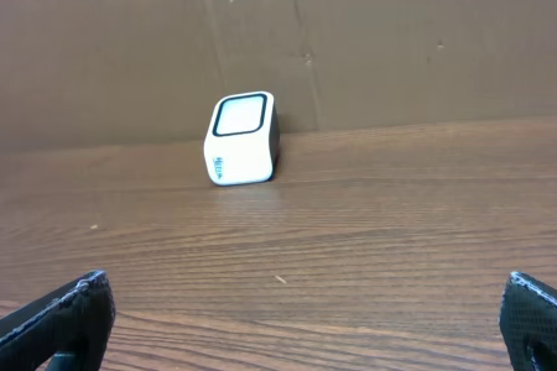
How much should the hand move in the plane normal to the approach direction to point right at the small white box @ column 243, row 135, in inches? 3.3 in left, then 5.4 in down
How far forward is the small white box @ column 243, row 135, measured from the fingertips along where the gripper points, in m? 0.417 m
